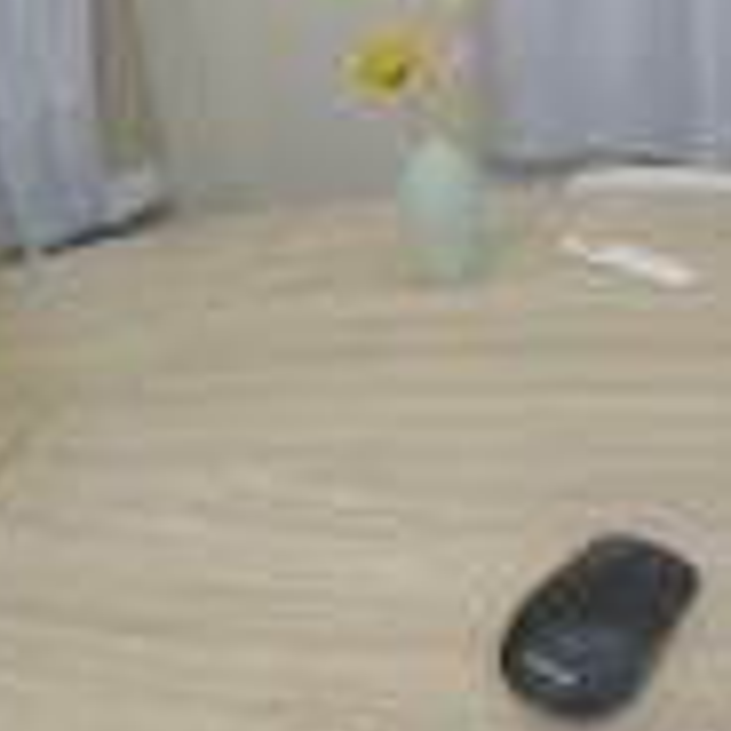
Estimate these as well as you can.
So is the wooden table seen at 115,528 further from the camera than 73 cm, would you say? no
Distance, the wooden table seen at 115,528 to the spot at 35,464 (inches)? around 5.7 in
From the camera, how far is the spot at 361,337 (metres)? around 0.574 m
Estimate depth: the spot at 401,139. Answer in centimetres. around 128.9 cm
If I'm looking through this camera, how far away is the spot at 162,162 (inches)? around 54.7 in
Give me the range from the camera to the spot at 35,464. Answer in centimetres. around 51.2 cm
